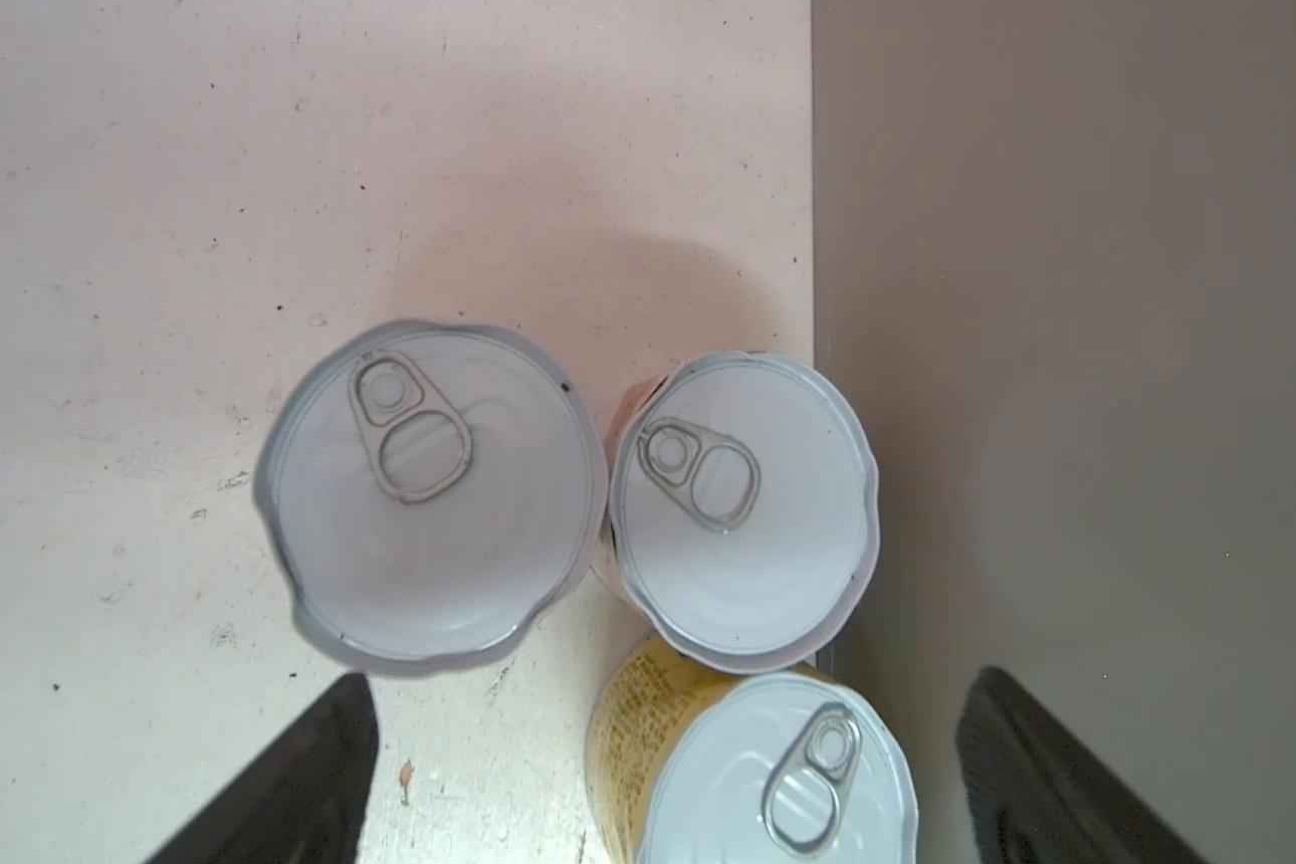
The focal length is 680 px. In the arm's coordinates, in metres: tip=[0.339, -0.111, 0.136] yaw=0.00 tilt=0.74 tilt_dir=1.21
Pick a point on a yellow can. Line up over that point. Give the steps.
Yellow can: pixel (781, 816)
Spot straight below the gripper: (535, 595)
Error right in the image: about 0.052 m
Error up in the image: about -0.042 m
Image right, in the arm's axes = (cos(yaw), sin(yaw)) = (cos(0.00), sin(0.00)) = (1.000, 0.000)
Image up, in the arm's axes = (-sin(yaw), cos(yaw)) = (0.000, 1.000)
Move = error right * image right + error up * image up = 0.052 * (1.000, 0.000) + (-0.042) * (0.000, 1.000) = (0.052, -0.042) m
New position = tip + move = (0.339, -0.111) + (0.052, -0.042) = (0.391, -0.153) m
Distance to move = sqrt(0.052^2 + (-0.042)^2) = 0.067 m
Lined up before moving (within 0.02 m)? 0.067 >= 0.02, so no
